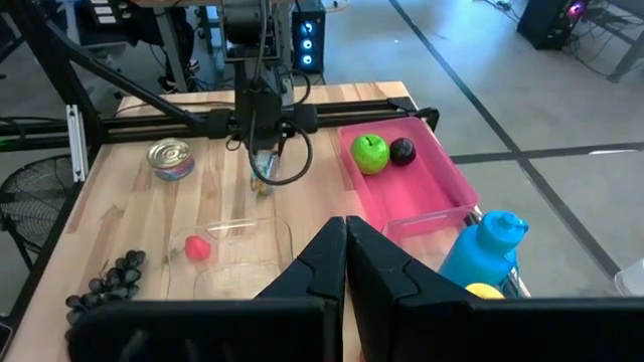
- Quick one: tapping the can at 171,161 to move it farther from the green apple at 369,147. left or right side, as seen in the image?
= right
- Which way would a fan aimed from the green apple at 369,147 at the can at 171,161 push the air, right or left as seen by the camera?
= left
